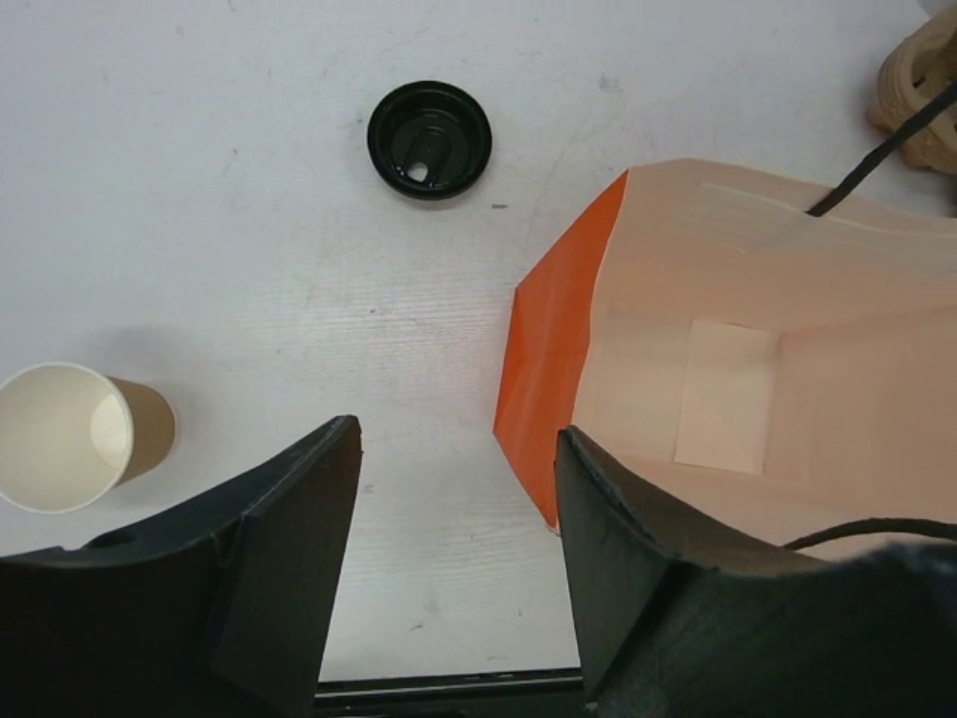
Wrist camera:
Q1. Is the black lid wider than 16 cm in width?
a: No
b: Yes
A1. a

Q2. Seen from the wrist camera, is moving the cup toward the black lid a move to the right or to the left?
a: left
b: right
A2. b

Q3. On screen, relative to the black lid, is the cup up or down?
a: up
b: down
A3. b

